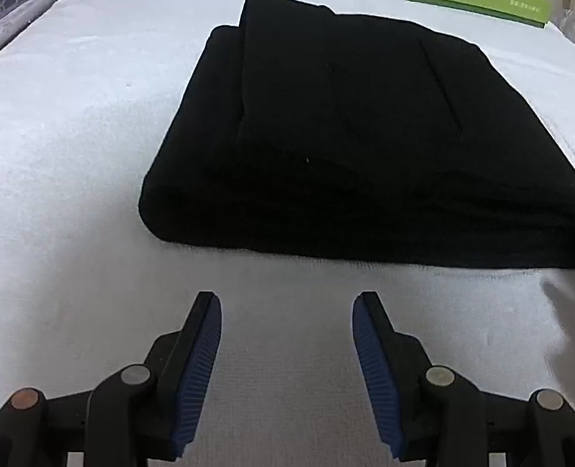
Along the viewing direction, how far away is the spot at pixel <256, 152>?
Answer: 137mm
what depth is the spot at pixel <266, 163> at
Answer: 136mm
How far is the spot at pixel <435, 264> from where the picture was taken?
Answer: 155mm
Tell me which of the spot at pixel <211, 231> and the spot at pixel <291, 418> is more distant from the lens.
Answer: the spot at pixel <211, 231>
how far apart the spot at pixel <241, 376> and the spot at pixel <211, 231>
Answer: 57mm
Give the depth of the spot at pixel <110, 104> relative to the camera.
Answer: 221mm
I want to know how far the spot at pixel <241, 376> is from the camera.
Answer: 125mm
